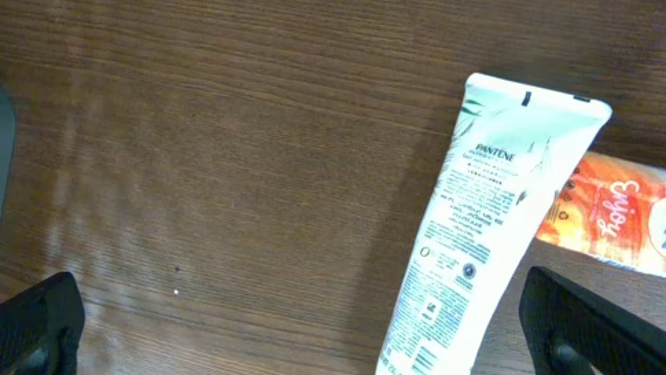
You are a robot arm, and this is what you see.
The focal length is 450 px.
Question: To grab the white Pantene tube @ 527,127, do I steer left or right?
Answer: right

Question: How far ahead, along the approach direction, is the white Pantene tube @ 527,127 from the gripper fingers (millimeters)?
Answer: 139 mm

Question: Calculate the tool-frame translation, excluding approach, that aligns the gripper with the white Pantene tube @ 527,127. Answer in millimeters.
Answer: 117 mm to the right, 25 mm down

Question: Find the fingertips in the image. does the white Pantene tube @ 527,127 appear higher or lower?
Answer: higher

